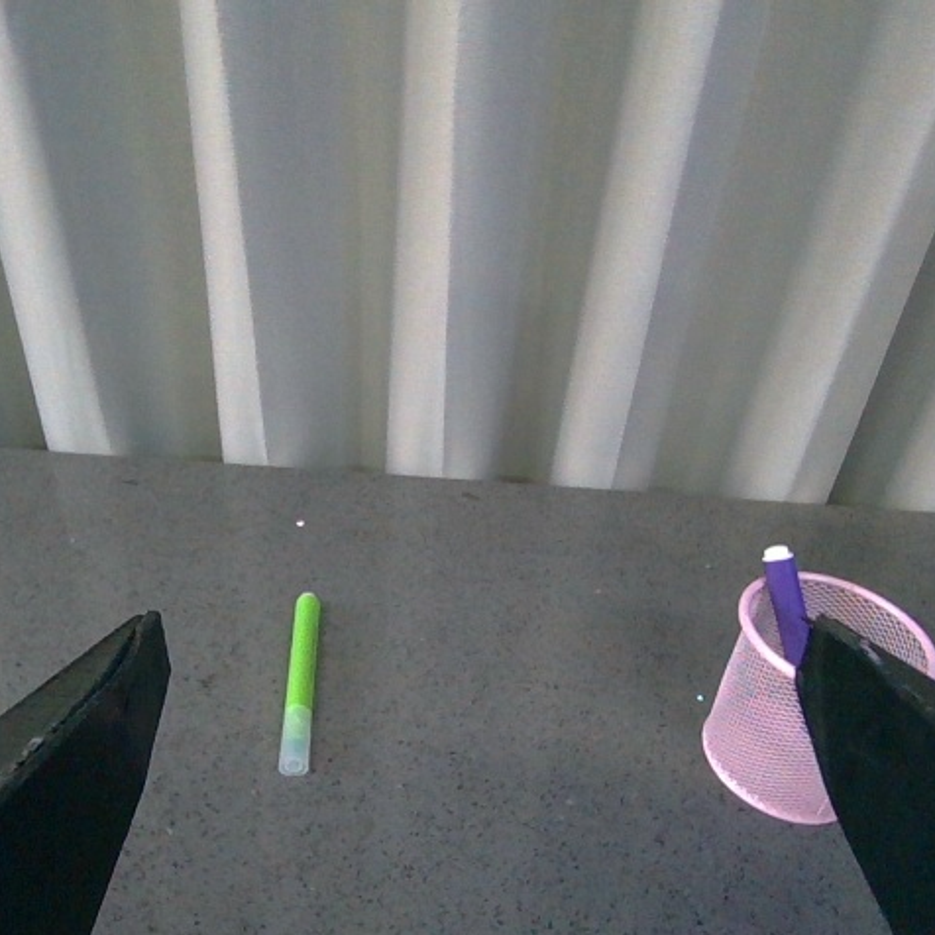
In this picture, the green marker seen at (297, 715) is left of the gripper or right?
Left, as far as I can tell.
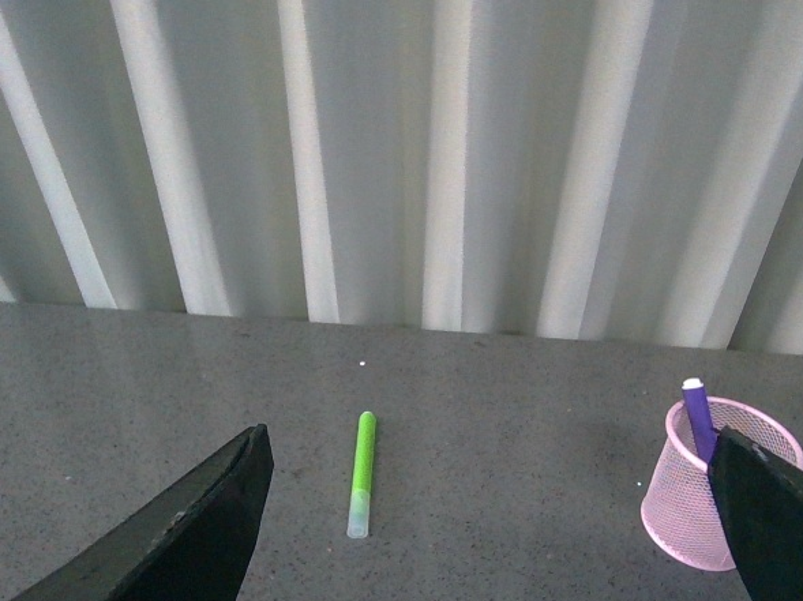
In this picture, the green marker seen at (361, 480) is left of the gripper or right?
Left, as far as I can tell.
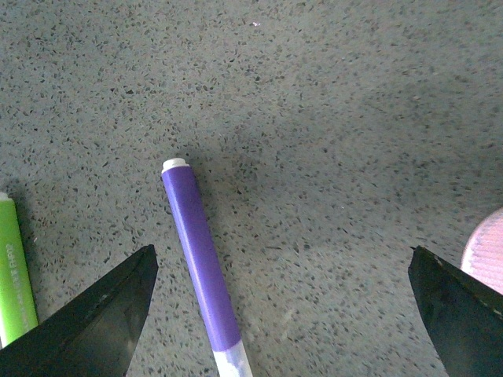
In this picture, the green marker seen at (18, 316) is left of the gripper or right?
Left, as far as I can tell.
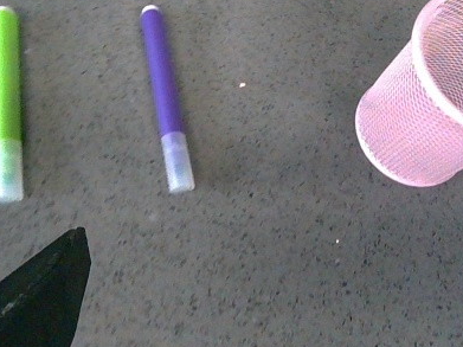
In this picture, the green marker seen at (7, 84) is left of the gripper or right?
Left, as far as I can tell.
